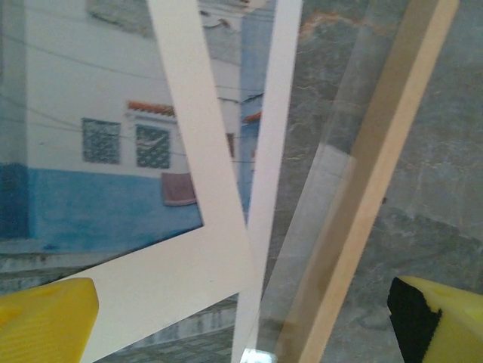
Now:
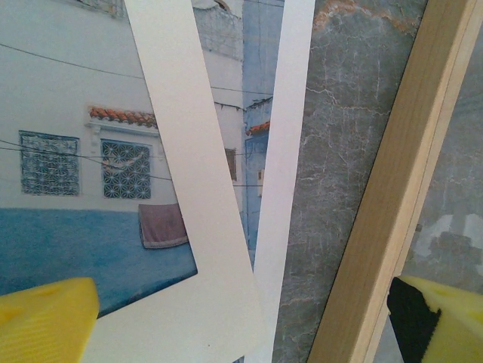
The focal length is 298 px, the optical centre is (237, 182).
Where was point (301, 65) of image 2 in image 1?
[288, 67]
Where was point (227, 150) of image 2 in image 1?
[227, 134]
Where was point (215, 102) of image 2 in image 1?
[219, 98]
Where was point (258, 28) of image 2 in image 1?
[253, 39]
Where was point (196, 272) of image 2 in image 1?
[202, 225]
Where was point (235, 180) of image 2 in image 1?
[233, 157]
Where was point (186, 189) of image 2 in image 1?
[196, 163]
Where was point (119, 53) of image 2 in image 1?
[149, 62]
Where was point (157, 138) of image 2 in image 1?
[175, 124]
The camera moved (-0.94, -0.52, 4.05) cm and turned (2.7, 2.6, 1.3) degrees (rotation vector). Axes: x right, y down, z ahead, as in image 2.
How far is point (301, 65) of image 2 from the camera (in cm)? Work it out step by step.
In image 1: (288, 67)
Lens distortion: small
Without the rotation = (288, 67) rotated by (-2.7, -2.6, -1.3) degrees = (271, 83)
Shift in x = 271 - 301 = -30 px
Pixels from centre = 271 - 237 = 34 px
Depth = (focal length * move right - pixels from centre * move ahead) / shift = (298 * (-0.94) - 34 * 4.05) / (-30) = (-280.12 - 137.7) / (-30) = -417.82 / (-30) = 13.9 cm
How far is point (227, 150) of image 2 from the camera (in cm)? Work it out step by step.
In image 1: (227, 134)
Lens distortion: small
Without the rotation = (227, 134) rotated by (-2.7, -2.6, -1.3) degrees = (213, 149)
Shift in x = 213 - 227 = -14 px
Pixels from centre = 213 - 237 = -24 px
Depth = (focal length * move right - pixels from centre * move ahead) / shift = (298 * (-0.94) - (-24) * 4.05) / (-14) = (-280.12 - (-97.2)) / (-14) = -182.92 / (-14) = 13.1 cm
